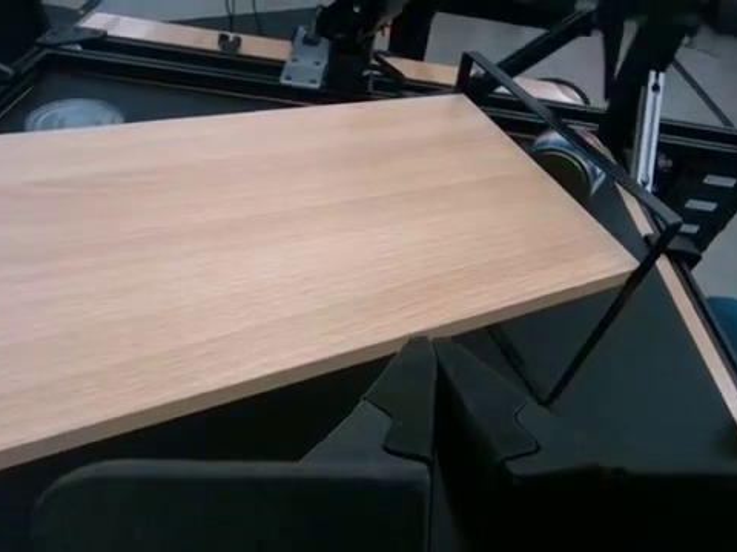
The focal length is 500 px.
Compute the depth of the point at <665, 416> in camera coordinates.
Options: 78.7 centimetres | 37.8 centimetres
37.8 centimetres
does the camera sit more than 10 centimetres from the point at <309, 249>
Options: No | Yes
Yes
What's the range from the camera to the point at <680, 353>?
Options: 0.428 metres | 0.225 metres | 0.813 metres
0.428 metres
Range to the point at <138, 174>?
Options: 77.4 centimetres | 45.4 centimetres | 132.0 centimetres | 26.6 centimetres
26.6 centimetres
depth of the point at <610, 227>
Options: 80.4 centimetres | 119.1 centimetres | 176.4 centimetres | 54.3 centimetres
54.3 centimetres
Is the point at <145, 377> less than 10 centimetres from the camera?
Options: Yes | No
No
